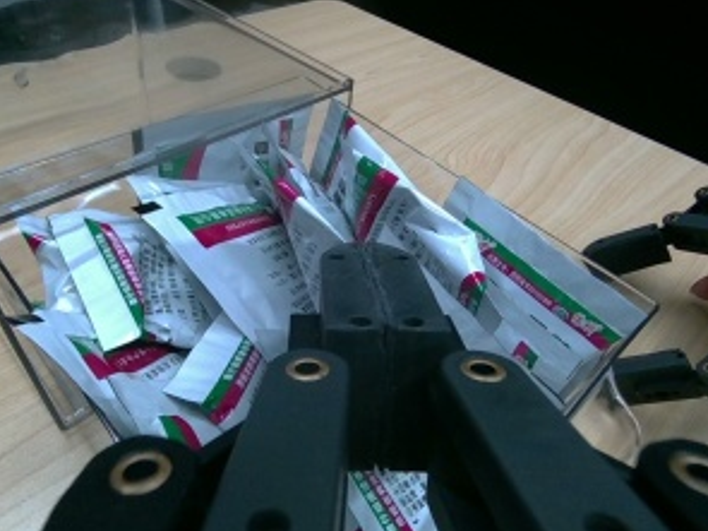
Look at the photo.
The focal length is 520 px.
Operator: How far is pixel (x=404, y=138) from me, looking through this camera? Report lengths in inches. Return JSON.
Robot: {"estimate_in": 16.0}
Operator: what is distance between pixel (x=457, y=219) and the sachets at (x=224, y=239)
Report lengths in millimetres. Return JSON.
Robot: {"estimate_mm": 79}
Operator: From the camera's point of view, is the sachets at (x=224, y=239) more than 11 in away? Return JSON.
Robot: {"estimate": false}
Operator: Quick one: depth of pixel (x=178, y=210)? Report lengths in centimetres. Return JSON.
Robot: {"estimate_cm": 15.7}
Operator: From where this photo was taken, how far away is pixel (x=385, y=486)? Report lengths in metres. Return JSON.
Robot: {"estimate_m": 0.134}
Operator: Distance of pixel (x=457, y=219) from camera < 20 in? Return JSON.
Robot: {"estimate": true}
